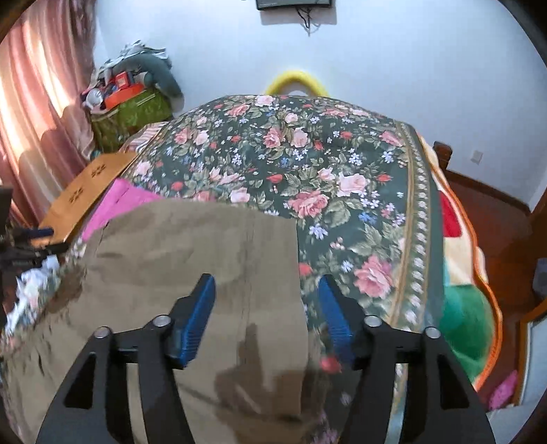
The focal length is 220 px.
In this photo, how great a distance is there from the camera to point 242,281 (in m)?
0.233

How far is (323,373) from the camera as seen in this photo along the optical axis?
0.163 m

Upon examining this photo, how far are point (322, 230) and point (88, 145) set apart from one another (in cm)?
187.9

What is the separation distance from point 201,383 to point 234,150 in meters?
0.454

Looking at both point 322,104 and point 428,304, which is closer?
point 428,304

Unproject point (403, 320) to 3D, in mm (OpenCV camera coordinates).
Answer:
(133, 99, 174)

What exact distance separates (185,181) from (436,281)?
516mm

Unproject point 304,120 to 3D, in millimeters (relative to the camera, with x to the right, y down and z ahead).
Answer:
(72, -229, 444)

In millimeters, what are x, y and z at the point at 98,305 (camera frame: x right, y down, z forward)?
(-225, 107, 195)

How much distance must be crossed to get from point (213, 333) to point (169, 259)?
4.06 inches

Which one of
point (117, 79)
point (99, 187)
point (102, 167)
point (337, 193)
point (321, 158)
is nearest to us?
point (337, 193)

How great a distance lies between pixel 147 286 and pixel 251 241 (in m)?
0.143

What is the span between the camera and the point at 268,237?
0.285 m

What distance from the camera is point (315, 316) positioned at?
21.5 cm

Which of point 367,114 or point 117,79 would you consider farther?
point 117,79

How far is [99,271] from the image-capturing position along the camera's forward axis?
0.737 ft

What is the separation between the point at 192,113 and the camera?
566 millimetres

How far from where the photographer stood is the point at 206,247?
24.9 centimetres

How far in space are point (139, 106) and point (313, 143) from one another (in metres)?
1.375

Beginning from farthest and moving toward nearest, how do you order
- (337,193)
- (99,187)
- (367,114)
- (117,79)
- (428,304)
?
(117,79) > (99,187) > (367,114) > (337,193) > (428,304)

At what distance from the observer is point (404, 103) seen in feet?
3.066

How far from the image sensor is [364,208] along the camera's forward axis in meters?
0.294
